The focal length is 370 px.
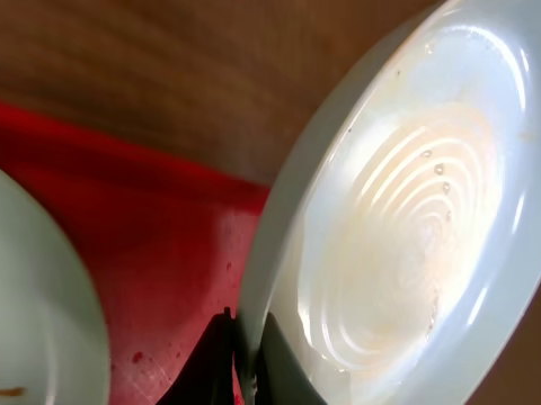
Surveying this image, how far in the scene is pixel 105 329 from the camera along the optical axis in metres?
0.139

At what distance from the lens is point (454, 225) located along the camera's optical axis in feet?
0.501

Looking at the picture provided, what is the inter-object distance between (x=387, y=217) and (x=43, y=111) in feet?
0.392

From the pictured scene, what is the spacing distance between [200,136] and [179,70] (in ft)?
0.101

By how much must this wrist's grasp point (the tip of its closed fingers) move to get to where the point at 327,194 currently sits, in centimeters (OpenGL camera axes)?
(2.4, 3.6, -1.3)

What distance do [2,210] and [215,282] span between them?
0.108m

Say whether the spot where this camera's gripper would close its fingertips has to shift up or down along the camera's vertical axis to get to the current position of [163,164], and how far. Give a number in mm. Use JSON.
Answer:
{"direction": "up", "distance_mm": 49}

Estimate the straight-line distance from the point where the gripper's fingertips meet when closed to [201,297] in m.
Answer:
0.094

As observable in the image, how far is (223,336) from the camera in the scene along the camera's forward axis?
0.255 ft

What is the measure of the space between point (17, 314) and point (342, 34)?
0.253 m

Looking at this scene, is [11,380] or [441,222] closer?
[11,380]

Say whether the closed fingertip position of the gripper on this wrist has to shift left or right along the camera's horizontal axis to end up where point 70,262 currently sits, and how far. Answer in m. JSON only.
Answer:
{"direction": "left", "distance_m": 0.063}

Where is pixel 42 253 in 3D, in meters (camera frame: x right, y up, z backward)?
(-0.077, -0.017, -0.117)

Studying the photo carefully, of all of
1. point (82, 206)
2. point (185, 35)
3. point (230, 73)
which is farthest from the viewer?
point (230, 73)

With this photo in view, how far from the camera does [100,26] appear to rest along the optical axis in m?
0.126

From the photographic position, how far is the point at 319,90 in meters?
0.249

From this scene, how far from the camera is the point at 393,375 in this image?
6.36 inches

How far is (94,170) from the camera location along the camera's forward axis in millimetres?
127

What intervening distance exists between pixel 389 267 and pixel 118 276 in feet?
0.343

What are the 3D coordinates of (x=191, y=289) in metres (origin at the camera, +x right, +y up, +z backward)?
(-0.039, -0.043, -0.178)

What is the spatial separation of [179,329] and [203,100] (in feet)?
0.363

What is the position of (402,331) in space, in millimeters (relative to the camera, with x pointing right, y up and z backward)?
(54, -53, -152)

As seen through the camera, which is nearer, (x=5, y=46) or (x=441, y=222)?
(x=5, y=46)

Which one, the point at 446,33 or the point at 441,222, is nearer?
the point at 446,33

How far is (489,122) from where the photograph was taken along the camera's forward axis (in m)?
0.143

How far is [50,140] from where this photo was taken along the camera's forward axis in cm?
10.8

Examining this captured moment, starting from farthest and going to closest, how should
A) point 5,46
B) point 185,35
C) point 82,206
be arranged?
point 185,35 > point 82,206 > point 5,46
